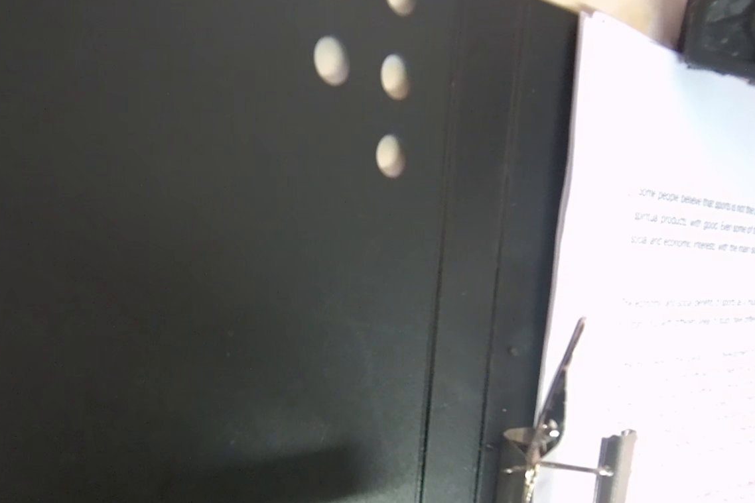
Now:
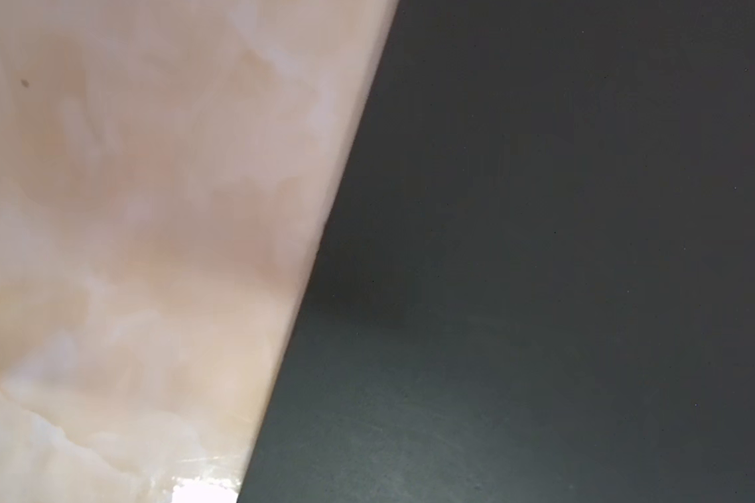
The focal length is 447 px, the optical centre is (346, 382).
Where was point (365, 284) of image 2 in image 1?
out of view
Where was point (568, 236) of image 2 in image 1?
out of view
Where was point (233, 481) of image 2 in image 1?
out of view
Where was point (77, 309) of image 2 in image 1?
out of view
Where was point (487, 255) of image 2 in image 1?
out of view
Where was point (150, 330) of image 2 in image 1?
out of view
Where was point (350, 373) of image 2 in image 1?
out of view
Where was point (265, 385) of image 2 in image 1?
out of view
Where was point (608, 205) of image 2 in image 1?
out of view
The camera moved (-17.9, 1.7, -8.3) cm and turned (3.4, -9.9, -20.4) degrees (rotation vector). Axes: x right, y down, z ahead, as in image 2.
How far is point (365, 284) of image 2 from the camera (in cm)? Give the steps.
In image 1: out of view, so can't triangulate
Depth by eye ≈ 13.9 cm
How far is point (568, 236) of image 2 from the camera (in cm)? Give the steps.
In image 1: out of view, so can't triangulate
Depth by eye ≈ 14.6 cm
